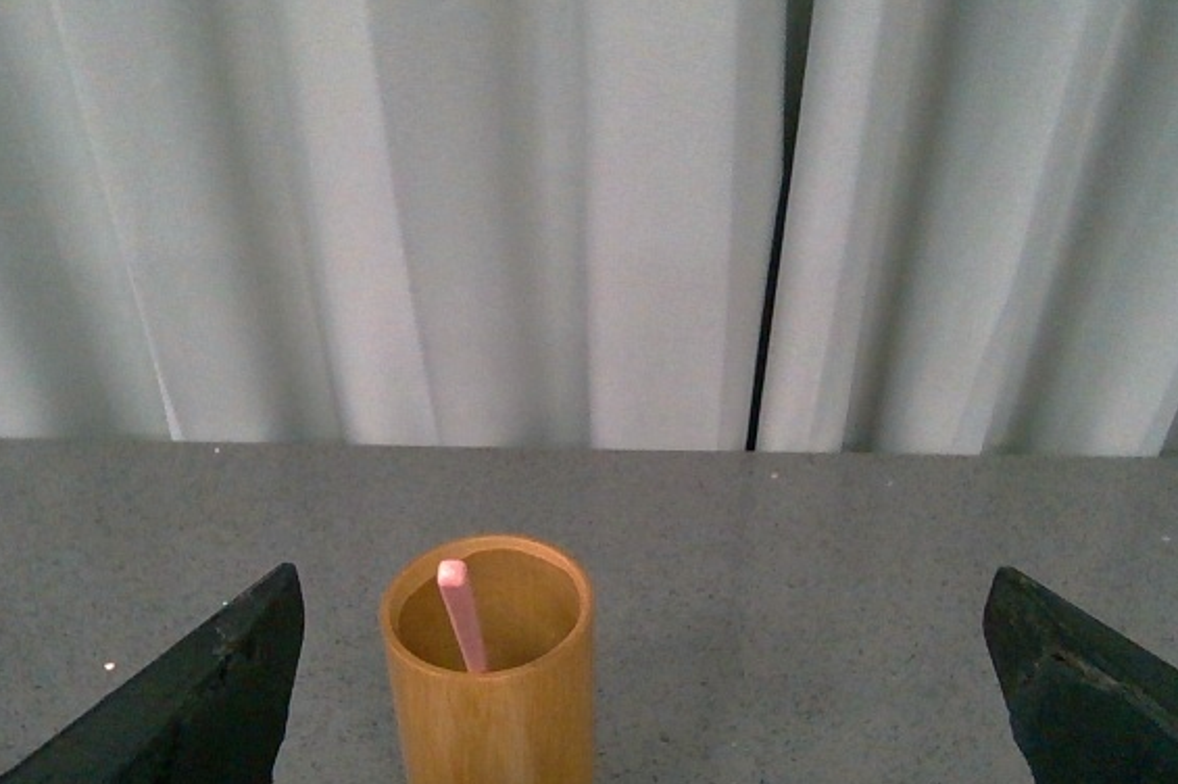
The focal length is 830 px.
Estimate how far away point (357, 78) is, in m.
0.505
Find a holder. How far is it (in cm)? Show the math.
Pixel: (491, 728)
Edge pixels: (397, 713), (593, 713)
Size in pixels = 593 − 397 = 196 px
True size ≈ 7.5 cm
Depth = focal length × true size ÷ size in pixels = 830 × 7.5 ÷ 196 = 31.8 cm
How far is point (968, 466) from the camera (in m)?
0.617
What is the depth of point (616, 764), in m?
0.400
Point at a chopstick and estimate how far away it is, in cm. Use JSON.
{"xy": [459, 618], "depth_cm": 24.0}
